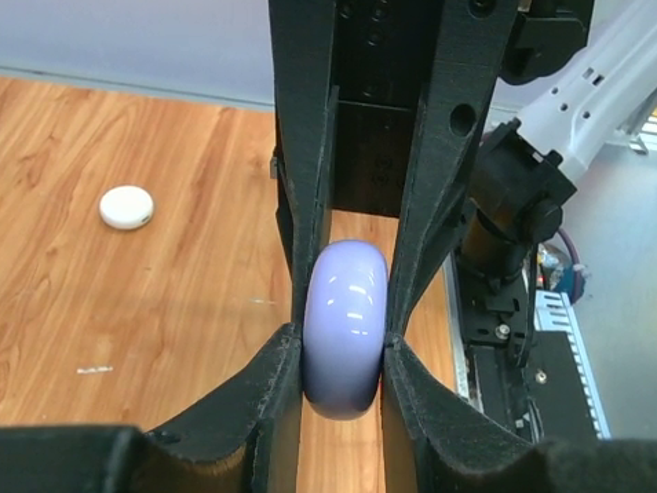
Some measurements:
Q: Pixel (x=137, y=249) is less than 1000 millimetres from camera, true? True or false?
A: True.
Q: Find the distance between pixel (x=43, y=324) and the camera.
A: 443 millimetres.
Q: Roughly how far is pixel (x=176, y=189) from pixel (x=53, y=22) in the actual scene?
A: 338 millimetres.
Q: How far back from the lens is pixel (x=572, y=204)?
A: 636 millimetres.
Q: Can you tell how far pixel (x=176, y=189) is from the camera?
A: 570 millimetres.
Q: How far away from the viewer does pixel (x=72, y=222) sit?
A: 521 millimetres.
